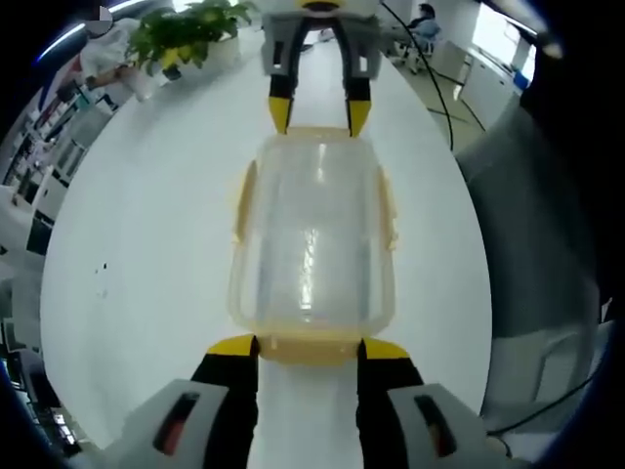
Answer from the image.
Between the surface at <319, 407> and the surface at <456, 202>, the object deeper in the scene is the surface at <456, 202>.
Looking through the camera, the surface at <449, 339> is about 175 millimeters away.
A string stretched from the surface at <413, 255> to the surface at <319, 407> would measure 193 millimeters.
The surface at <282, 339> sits 107 millimeters from the camera.
